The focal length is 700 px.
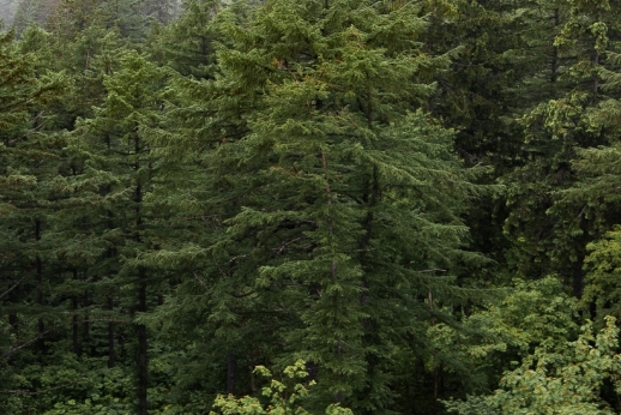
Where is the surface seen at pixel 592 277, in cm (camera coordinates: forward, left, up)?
(1858, -655, -165)

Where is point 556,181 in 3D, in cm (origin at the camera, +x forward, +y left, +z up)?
(2227, -692, 79)

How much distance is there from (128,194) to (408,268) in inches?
280

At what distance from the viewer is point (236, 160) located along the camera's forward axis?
1463 centimetres

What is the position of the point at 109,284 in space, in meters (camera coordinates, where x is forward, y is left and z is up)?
(17.28, 5.12, -1.96)

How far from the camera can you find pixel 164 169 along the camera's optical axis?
53.1ft

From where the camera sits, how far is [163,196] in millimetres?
15657

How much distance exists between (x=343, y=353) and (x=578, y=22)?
1416 centimetres

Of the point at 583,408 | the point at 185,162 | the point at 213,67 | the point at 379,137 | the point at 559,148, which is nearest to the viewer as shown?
the point at 583,408

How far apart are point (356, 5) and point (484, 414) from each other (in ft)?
40.1

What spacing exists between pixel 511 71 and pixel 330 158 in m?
12.9

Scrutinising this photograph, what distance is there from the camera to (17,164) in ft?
52.2

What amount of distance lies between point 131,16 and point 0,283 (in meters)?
27.9

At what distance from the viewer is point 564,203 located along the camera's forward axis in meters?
20.3

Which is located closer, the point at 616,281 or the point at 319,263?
the point at 319,263

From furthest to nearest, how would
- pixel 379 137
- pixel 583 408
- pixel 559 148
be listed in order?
pixel 559 148 → pixel 379 137 → pixel 583 408

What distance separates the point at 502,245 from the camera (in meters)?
23.7

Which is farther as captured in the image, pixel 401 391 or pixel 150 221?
pixel 401 391

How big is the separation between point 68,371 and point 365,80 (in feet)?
53.8

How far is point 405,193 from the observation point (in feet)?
46.1

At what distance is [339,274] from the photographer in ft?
41.1

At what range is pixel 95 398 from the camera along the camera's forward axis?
895 inches

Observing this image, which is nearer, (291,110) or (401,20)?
(291,110)
